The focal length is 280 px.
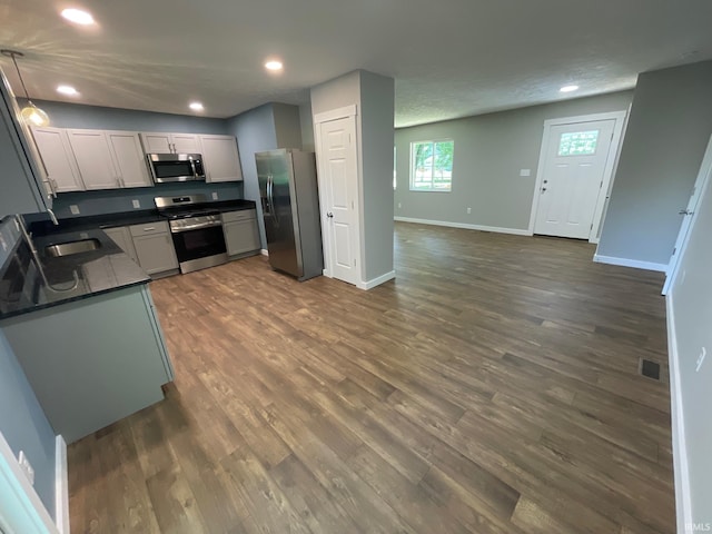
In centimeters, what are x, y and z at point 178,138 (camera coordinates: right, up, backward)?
(-280, 203, -445)

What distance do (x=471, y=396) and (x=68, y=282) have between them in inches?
105

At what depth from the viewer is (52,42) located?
2.07 meters

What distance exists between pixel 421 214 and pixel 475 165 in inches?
70.6

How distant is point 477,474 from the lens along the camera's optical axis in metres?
1.44

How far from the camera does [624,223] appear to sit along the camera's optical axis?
3914mm

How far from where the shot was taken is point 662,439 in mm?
1574

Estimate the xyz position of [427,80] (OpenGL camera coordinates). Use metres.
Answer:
(0.86, 2.22, -3.36)

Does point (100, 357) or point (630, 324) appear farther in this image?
point (630, 324)

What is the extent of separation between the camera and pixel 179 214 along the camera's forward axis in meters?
4.45

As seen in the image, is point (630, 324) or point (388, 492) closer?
point (388, 492)

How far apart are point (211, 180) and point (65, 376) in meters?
4.02

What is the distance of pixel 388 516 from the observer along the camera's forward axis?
127 cm

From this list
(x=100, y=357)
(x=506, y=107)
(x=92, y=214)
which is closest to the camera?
(x=100, y=357)

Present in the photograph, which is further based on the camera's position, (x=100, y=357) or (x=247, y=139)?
(x=247, y=139)

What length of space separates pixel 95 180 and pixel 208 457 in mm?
4321

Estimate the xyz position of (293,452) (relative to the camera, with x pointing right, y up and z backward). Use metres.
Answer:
(-0.35, -1.04, -1.59)

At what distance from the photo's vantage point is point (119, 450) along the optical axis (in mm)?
1631

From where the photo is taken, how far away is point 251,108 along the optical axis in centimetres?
447

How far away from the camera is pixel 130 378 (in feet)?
5.94

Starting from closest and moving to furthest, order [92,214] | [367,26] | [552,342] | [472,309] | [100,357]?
[100,357]
[367,26]
[552,342]
[472,309]
[92,214]

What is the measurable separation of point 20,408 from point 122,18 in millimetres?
2288

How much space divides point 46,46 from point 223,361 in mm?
2740
